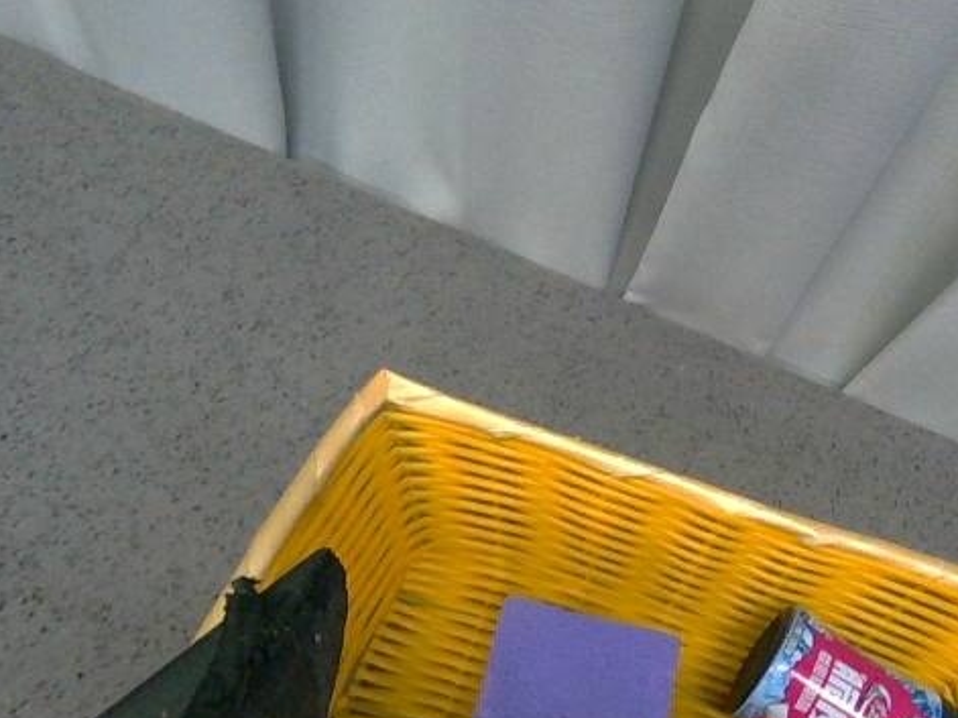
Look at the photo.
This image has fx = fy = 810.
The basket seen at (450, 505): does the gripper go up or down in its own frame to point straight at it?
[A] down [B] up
A
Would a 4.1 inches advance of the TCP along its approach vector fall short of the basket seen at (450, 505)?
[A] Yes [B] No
A
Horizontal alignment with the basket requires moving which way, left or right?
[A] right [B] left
B
